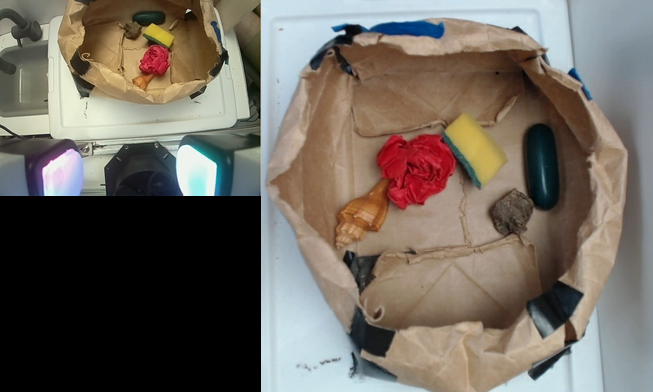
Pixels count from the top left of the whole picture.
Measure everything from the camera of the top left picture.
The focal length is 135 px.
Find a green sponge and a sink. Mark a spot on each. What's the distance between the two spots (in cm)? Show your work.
Green sponge: pixel (158, 35), depth ≈ 26.1 cm
Sink: pixel (22, 81), depth ≈ 38.1 cm
Difference across the image ≈ 37.7 cm
Depth difference = 38.1 − 26.1 = 12.0 cm
Distance = √(difference across the image² + depth difference²) = √(37.7² + 12.0²) = 39.6 cm
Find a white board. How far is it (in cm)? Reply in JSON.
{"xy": [135, 118], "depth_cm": 28.7}
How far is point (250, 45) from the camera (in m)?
0.296
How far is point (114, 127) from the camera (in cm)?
28.7
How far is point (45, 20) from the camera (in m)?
0.323
